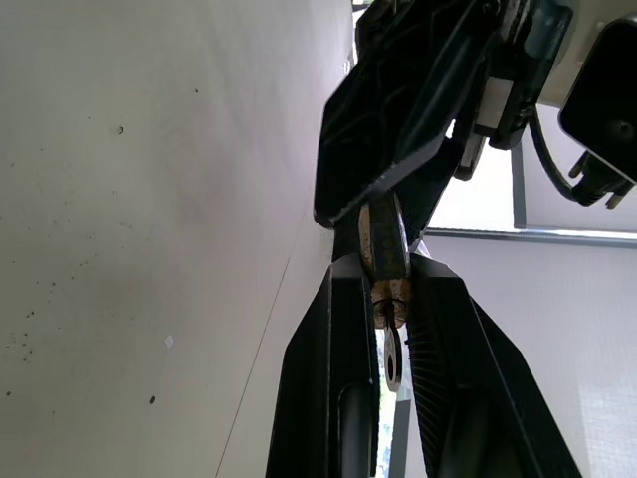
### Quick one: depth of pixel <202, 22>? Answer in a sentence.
The depth is 20.7 centimetres.

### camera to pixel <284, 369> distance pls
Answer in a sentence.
Pixel <284, 369> sits about 6.5 centimetres away.

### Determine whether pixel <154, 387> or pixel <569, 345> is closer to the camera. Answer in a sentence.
It's pixel <154, 387>.

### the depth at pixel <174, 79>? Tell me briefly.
Somewhere near 18.6 centimetres.

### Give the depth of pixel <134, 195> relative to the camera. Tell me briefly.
Maybe 16.3 centimetres.

